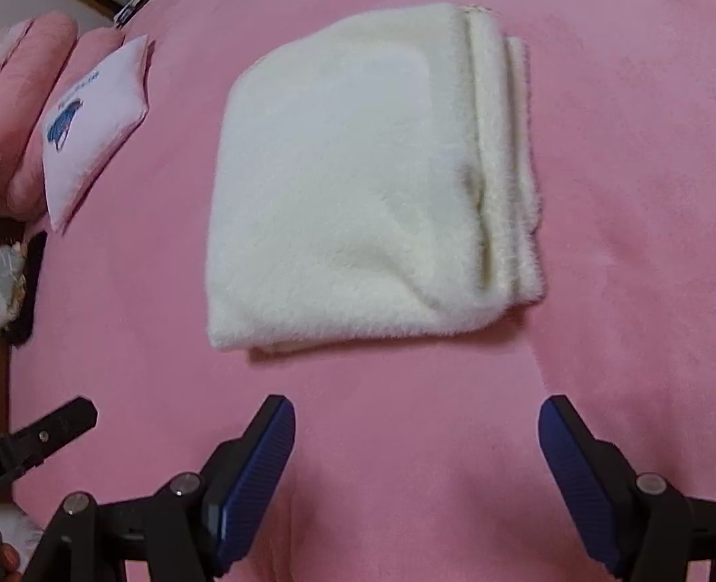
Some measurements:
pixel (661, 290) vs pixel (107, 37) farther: pixel (107, 37)
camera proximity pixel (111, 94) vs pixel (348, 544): pixel (348, 544)
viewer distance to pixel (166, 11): 88.3 centimetres
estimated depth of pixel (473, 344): 27.1 centimetres
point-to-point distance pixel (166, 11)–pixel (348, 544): 128.7 centimetres
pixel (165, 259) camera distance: 51.1 centimetres
